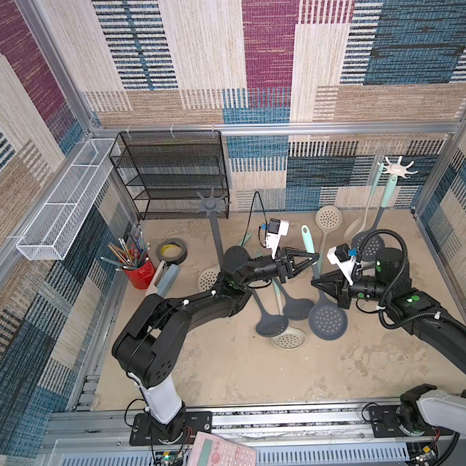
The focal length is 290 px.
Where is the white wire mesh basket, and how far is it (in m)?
(51, 232), 0.720 m
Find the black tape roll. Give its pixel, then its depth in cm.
(184, 249), 108.8 cm
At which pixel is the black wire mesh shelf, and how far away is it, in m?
(166, 173), 1.102 m
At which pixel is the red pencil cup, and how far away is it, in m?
(139, 271), 0.932 m
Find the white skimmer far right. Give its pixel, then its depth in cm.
(328, 218), 117.5 cm
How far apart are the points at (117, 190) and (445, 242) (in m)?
1.233
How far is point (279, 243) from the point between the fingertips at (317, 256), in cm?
10.1
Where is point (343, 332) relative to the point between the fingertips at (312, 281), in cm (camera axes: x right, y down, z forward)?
8.4, 13.3, 1.3
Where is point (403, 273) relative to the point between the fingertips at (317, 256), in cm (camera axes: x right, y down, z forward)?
15.8, 3.0, -11.3
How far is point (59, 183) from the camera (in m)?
0.769
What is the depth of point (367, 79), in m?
0.852
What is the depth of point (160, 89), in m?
0.863
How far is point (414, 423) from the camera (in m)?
0.671
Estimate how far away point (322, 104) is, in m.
0.914
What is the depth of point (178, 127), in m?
0.946
